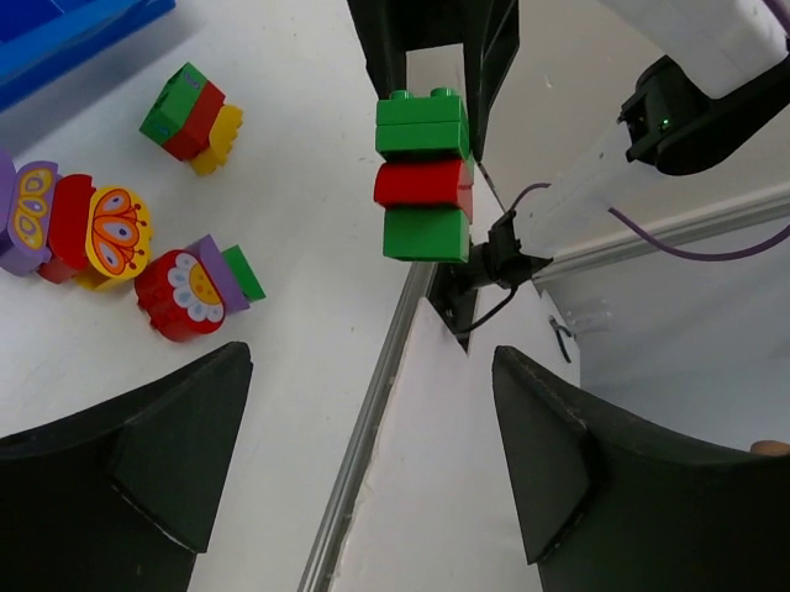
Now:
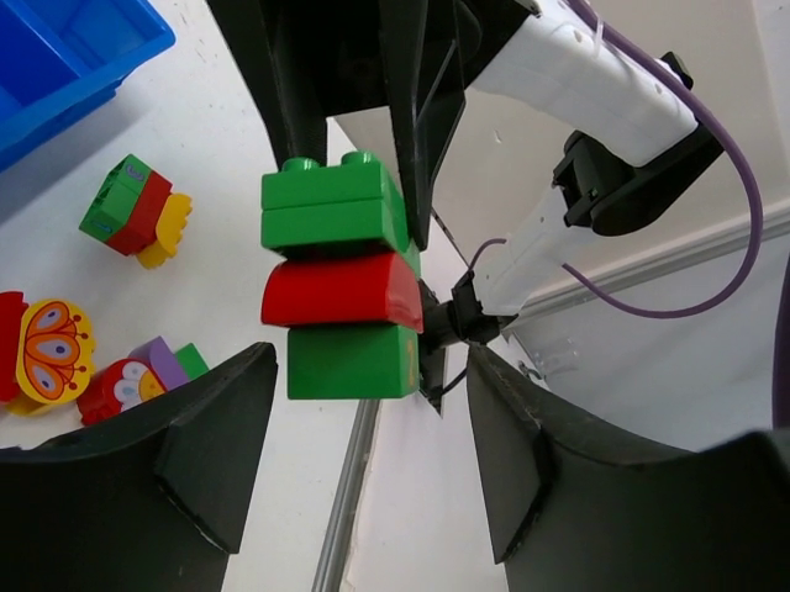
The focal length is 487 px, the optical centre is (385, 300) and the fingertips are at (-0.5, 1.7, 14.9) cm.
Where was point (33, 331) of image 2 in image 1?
[100, 212]
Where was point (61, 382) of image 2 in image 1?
[122, 261]
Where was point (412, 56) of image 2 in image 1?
out of view
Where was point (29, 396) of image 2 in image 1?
[95, 268]
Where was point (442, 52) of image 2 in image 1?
out of view
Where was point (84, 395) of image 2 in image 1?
[142, 275]
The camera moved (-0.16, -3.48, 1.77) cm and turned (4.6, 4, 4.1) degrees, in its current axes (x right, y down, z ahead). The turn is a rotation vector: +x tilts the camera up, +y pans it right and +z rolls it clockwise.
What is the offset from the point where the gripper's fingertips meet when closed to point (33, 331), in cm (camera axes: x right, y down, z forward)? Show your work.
Match in image 1: (100, 212)
Lens distortion: small
Corrected for the turn = (100, 212) rotated by (-4.6, -4, -4.1) degrees = (51, 271)
Parallax in y = 271 - 331 = -60 px
Pixels from centre = 271 - 300 = -29 px
Depth = (focal length * move down - pixels from centre * move ahead) / parallax = (487 * (-3.48) - (-29) * 1.77) / (-60) = (-1694.76 - (-51.33)) / (-60) = -1643.43 / (-60) = 27.4 cm
Right of the camera ~ -20.1 cm
Down from the camera ~ 1.7 cm
Offset = (right, down, depth) - fingertips = (-20.1, 1.7, 27.4) - (-0.5, 1.7, 14.9) = (-19.6, 0.0, 12.5) cm
Between the fingers? no
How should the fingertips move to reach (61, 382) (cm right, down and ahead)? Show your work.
Match in image 1: (122, 261)
Lens distortion: small
Corrected for the turn = (122, 261) rotated by (-4.6, -4, -4.1) degrees = (76, 320)
Parallax in y = 320 - 382 = -62 px
Pixels from centre = 320 - 300 = 20 px
Depth = (focal length * move down - pixels from centre * move ahead) / parallax = (487 * (-3.48) - 20 * 1.77) / (-62) = (-1694.76 - 35.4) / (-62) = -1730.16 / (-62) = 27.9 cm
Right of the camera ~ -18.9 cm
Down from the camera ~ 4.8 cm
Offset = (right, down, depth) - fingertips = (-18.9, 4.8, 27.9) - (-0.5, 1.7, 14.9) = (-18.4, 3.1, 13.0) cm
Between the fingers? no
